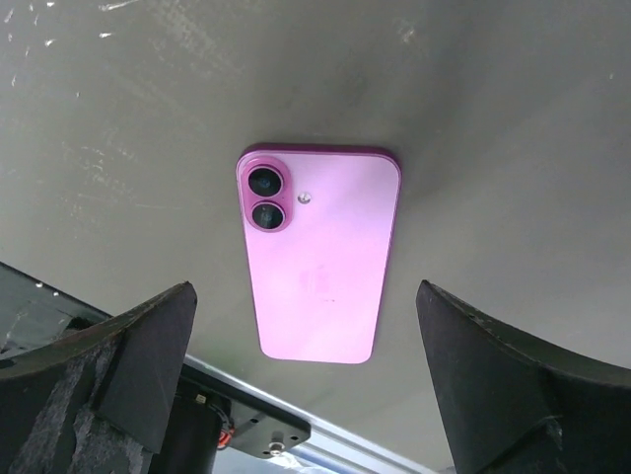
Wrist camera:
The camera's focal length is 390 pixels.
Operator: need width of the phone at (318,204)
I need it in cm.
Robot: Approx. 7cm
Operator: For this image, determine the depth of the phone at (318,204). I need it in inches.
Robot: Approx. 7in
